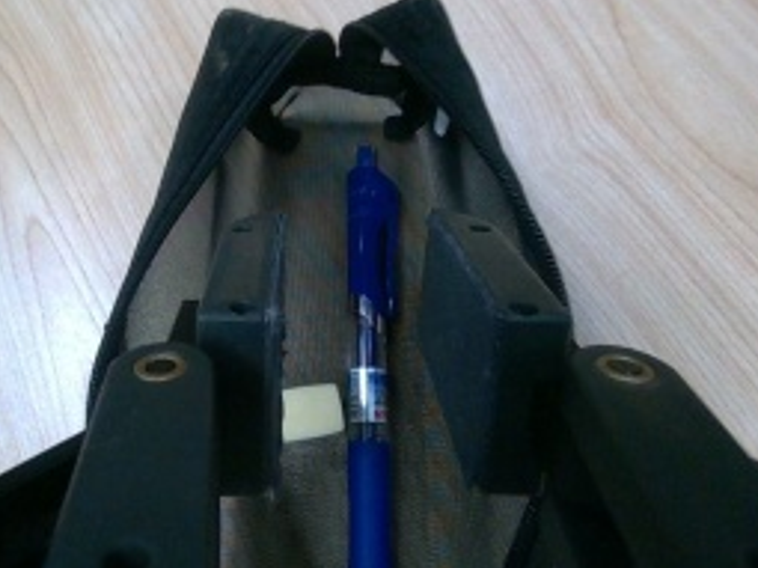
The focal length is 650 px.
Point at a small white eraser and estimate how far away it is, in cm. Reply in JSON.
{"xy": [307, 411], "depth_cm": 18.9}
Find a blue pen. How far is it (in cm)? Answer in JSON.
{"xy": [373, 313], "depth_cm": 19.7}
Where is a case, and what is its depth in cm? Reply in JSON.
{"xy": [179, 179], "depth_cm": 14.2}
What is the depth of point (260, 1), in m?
0.252
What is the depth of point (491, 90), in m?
0.229
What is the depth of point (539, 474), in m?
0.076
